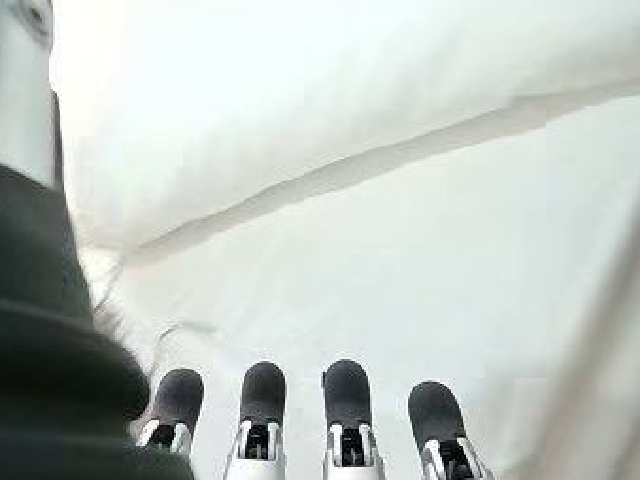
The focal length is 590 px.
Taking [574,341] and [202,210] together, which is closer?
[574,341]

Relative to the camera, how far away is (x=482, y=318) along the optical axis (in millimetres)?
422

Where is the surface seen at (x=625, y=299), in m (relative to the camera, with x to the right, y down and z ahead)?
(0.187, 0.039, 0.389)

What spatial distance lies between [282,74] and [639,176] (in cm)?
33.2

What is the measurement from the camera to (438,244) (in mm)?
476

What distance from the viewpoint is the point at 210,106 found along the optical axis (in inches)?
27.48

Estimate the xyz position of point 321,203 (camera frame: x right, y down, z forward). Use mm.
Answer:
(2, -38, 627)

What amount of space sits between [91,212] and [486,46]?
0.799m

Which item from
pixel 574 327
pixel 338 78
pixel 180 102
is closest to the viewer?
pixel 574 327

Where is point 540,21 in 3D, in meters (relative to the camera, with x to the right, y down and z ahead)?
(0.138, -0.137, 0.409)

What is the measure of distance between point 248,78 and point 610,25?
36.0cm

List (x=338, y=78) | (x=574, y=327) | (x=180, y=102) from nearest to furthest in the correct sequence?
(x=574, y=327), (x=338, y=78), (x=180, y=102)

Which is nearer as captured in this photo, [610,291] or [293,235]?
[610,291]

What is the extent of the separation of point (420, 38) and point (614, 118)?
14.7 centimetres

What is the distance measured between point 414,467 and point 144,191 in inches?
23.26

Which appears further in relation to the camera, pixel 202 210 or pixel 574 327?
pixel 202 210

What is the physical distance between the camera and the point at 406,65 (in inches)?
18.81

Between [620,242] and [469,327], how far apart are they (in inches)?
4.15

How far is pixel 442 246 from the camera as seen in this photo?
0.472 m

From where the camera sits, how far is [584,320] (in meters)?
0.382

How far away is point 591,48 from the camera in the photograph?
393mm

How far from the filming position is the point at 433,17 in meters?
0.463

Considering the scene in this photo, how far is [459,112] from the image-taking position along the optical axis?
0.467 meters
